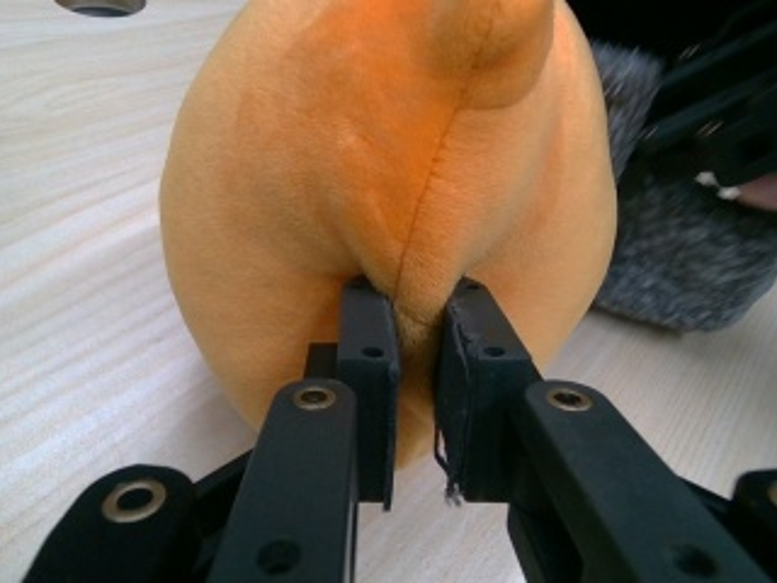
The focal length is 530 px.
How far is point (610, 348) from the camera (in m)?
0.221
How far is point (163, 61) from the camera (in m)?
0.273
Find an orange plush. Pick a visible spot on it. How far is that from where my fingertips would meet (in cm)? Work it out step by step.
Where the fingertips would meet: pixel (409, 326), depth ≈ 11.4 cm
Orange plush: pixel (387, 154), depth ≈ 8.3 cm
Forward = object depth − fingertip depth = 8.3 − 11.4 = -3.1 cm
Right of the fingertips ≈ -0.6 cm
Down from the fingertips ≈ -2.9 cm
Distance = √(forward² + right² + down²) = √((-3.1)² + (-0.6)² + (-2.9)²) = 4.3 cm
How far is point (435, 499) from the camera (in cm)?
16.2
